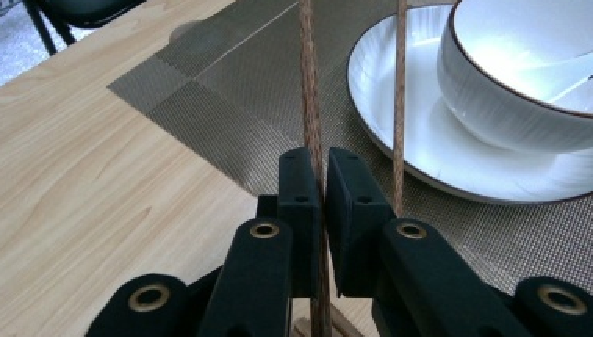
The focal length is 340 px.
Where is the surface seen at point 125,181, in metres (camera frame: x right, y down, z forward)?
(-0.114, 0.008, 0.224)

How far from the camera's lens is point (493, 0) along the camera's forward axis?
0.220m

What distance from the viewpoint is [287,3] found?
0.334 meters

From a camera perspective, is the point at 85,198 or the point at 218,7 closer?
the point at 85,198

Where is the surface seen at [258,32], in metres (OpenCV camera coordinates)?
(-0.035, -0.126, 0.311)

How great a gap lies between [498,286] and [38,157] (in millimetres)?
307

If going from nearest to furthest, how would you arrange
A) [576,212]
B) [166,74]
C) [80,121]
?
[576,212] < [80,121] < [166,74]

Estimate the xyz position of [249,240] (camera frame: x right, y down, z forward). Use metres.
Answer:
(-0.010, 0.015, 0.069)

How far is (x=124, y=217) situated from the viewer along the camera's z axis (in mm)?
210

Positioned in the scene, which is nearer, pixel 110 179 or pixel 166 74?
pixel 110 179

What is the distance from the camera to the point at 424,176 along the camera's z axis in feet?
0.633

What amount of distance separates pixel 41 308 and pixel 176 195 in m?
0.093

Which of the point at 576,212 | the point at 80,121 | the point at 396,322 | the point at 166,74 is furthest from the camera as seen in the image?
the point at 166,74

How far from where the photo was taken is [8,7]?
1.365 metres

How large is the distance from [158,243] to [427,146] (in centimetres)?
18.3

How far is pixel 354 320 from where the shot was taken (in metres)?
0.179

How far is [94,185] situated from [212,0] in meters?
0.222

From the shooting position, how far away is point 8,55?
3.937 ft

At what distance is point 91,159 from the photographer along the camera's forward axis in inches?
9.21

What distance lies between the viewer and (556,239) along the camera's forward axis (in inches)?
8.02

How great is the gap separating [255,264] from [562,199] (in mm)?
187

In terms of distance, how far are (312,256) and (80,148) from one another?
22.8 cm

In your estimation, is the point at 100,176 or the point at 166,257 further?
the point at 100,176
